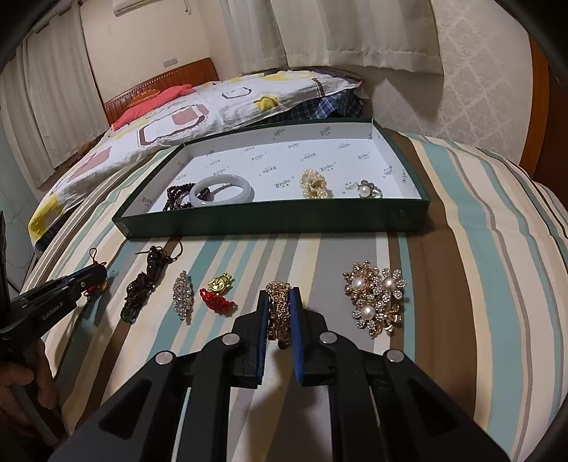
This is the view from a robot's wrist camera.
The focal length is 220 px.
Prompt: How far from the camera would you say the red knot located at (217, 297) is? No need to be exact.
Response: 139 mm.

Prompt: The dark beaded pendant located at (142, 288) — depth? No need to be exact.
Response: 164 mm.

Prompt: Depth check: is the spot at (103, 229) in front of the crystal brooch located at (183, 295) from the camera's point of view? Reply YES or NO.
Response: NO.

Prompt: Am I right that the spot at (234, 122) is closer to the camera than the spot at (431, 151), or not? Reply YES or NO.
Response: NO.

Prompt: Estimate the camera's range to the spot at (356, 263). No need to be exact.
Response: 145 mm.

Prompt: In the actual world, the dark beaded pendant located at (142, 288) is how far from the crystal brooch located at (183, 295)? No need to be exact.
Response: 49 mm.

